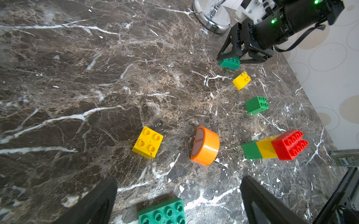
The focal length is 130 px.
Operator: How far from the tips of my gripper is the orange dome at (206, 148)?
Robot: 12.6 centimetres
